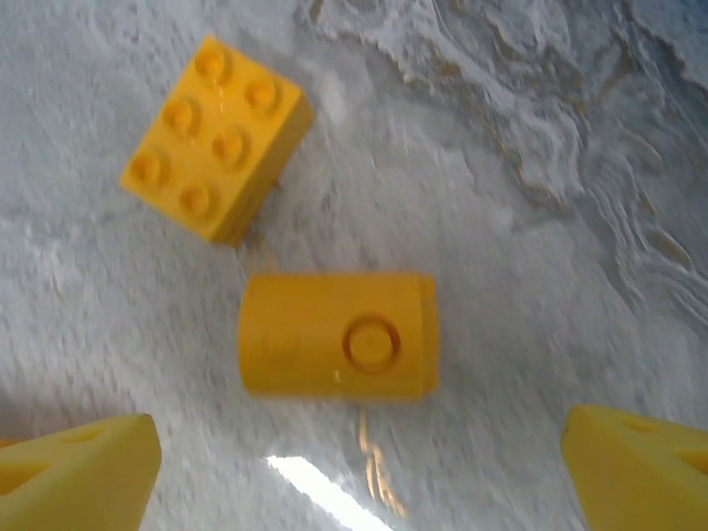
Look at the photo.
From the camera's view, which side of the rounded orange brick seen at (337, 335) faces away from the studded orange brick seen at (216, 138), right or left, so a sideways reach there won't hit the studded orange brick seen at (216, 138)? -> right
Which way does the studded orange brick seen at (216, 138) travel if it's shoved inward, toward the photo's middle, right or left? -> right
